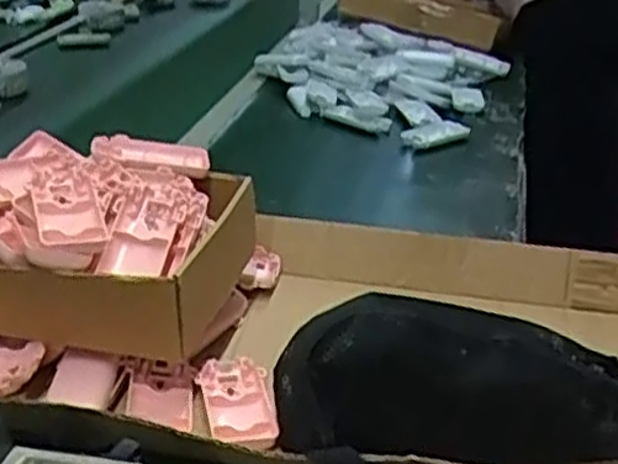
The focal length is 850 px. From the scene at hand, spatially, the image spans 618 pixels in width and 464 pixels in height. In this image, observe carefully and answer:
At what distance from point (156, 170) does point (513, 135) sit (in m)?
0.654

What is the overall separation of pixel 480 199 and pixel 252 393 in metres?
0.483

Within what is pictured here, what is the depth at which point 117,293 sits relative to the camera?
0.577 meters

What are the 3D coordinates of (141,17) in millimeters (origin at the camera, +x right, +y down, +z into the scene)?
(-372, -475, 1873)

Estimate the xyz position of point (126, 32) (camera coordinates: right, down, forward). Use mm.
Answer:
(-383, -418, 1769)

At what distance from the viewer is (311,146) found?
1.235 m

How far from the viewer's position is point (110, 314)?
1.929 feet

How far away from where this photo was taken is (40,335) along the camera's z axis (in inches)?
24.45

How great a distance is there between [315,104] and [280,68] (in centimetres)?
20.3

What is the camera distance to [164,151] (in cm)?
73.2

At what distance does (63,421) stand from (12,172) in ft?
0.732

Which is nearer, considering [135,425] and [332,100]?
[135,425]

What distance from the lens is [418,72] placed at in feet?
4.617

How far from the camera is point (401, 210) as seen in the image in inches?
41.74

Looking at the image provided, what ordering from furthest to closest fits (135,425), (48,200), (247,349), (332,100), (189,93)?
(189,93) → (332,100) → (247,349) → (48,200) → (135,425)

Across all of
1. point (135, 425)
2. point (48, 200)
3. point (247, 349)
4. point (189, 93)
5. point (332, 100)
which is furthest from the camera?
point (189, 93)

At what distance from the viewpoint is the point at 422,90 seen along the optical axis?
137.1 cm

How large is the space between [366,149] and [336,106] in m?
0.124

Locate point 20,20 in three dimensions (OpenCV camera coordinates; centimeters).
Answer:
(-60.3, -44.2, 175.5)

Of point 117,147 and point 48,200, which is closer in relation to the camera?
point 48,200

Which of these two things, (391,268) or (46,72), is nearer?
(391,268)

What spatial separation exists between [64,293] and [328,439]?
8.23 inches

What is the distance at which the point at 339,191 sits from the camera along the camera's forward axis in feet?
3.763
